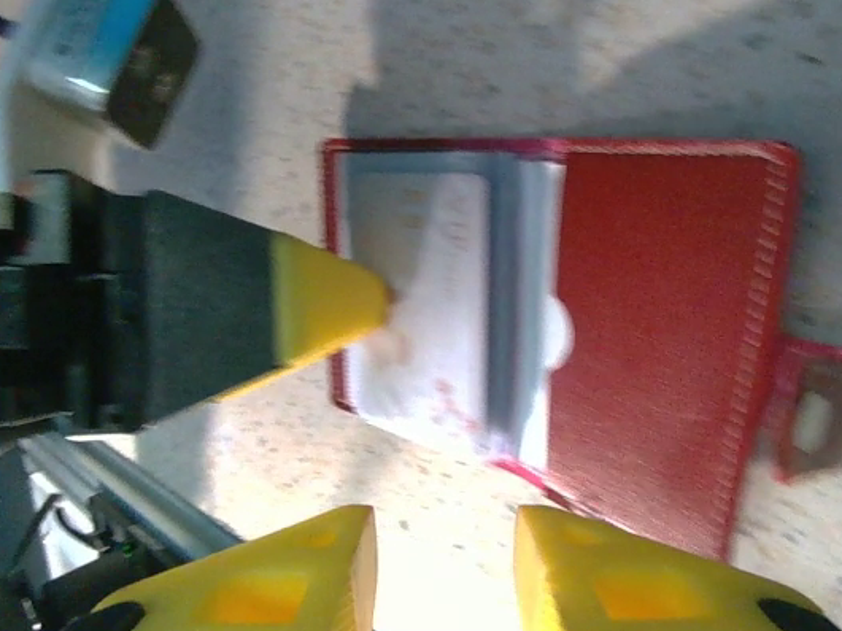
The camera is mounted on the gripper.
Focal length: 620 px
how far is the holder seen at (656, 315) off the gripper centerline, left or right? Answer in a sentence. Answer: Taken left-right from the claw, the holder seen at (656, 315) is located 5.1 cm to the right.
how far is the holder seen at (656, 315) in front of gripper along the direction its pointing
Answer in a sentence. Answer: The forward distance from the fingertips along the gripper's pointing direction to the holder seen at (656, 315) is 6.5 cm.
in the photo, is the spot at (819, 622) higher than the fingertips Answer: Nope.
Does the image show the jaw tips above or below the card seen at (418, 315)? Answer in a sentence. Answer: The jaw tips appear below the card seen at (418, 315) in the image.
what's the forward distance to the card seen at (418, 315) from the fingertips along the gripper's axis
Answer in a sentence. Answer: Depth-wise, along the approach, the card seen at (418, 315) lies in front of the fingers by 10.7 cm.
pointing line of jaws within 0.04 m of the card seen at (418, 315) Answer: yep
